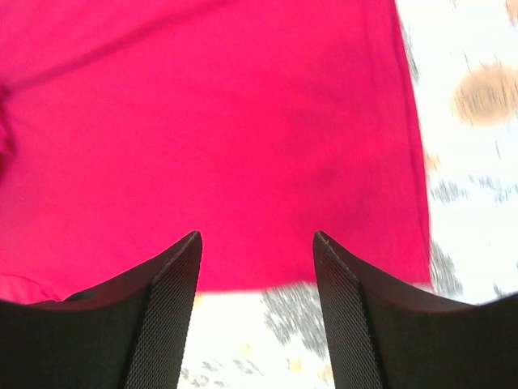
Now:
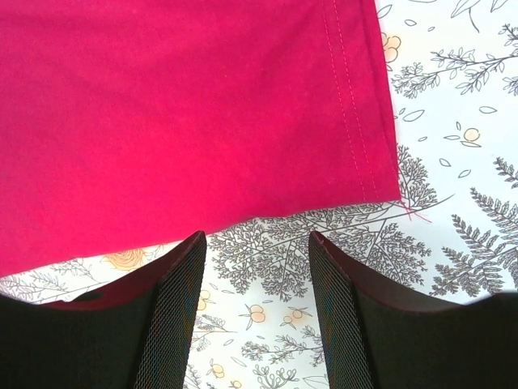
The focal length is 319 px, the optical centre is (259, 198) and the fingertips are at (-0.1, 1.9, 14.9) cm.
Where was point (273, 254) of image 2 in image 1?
[316, 316]
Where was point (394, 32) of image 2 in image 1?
[434, 153]
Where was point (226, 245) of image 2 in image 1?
[276, 304]
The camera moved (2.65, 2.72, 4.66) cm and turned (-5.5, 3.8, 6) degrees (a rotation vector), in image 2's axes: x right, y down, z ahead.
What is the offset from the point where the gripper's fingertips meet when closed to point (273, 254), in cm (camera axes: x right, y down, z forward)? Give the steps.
In image 1: (316, 316)
Lens distortion: small
Without the rotation = (316, 316) rotated by (5.5, -3.8, -6) degrees = (303, 276)
Parallax in x = 303 - 273 = 30 px
Pixels from centre = 303 - 259 = 44 px
Depth = (focal length × move right - pixels from centre × move ahead) / parallax = (319 × 2.65 - 44 × 4.66) / 30 = (845.35 - 205.04) / 30 = 640.31 / 30 = 21.3 cm
Right of the camera = (x - centre x) × depth / focal length = (273 - 259) × 21.3 / 319 = 0.9 cm
Down from the camera = (y - centre y) × depth / focal length = (254 - 198) × 21.3 / 319 = 3.7 cm
From the fingertips = (right, down, depth) - fingertips = (0.9, 3.7, 21.3) - (-0.1, 1.9, 14.9) = (1.0, 1.8, 6.4) cm
Would the fingertips close on that exact spot? no
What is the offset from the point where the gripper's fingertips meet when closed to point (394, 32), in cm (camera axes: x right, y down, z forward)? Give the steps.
In image 1: (434, 153)
Lens distortion: small
Without the rotation = (434, 153) rotated by (5.5, -3.8, -6) degrees = (404, 106)
Parallax in y = 106 - 32 = 74 px
Pixels from centre = 106 - 198 = -92 px
Depth = (focal length × move down - pixels from centre × move ahead) / parallax = (319 × 2.72 - (-92) × 4.66) / 74 = (867.68 - (-428.72)) / 74 = 1296.4 / 74 = 17.5 cm
Right of the camera ≈ 7.6 cm
Down from the camera ≈ -9.2 cm
From the fingertips = (right, down, depth) - fingertips = (7.6, -9.2, 17.5) - (-0.1, 1.9, 14.9) = (7.7, -11.1, 2.6) cm
Would the fingertips close on that exact spot? no
